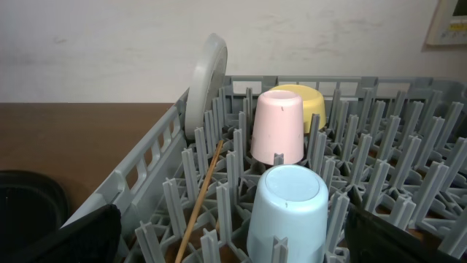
Measure the sideways offset of the pink cup at 278,128 from the jaws. Report lengths in metres.

Roughly 0.057 m to the right for the pink cup at 278,128.

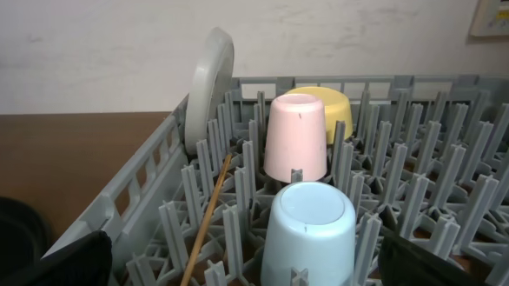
Measure the sideways offset of the pink cup at 296,143 from the jaws. Report lengths in metres.

Roughly 0.055 m to the right for the pink cup at 296,143.

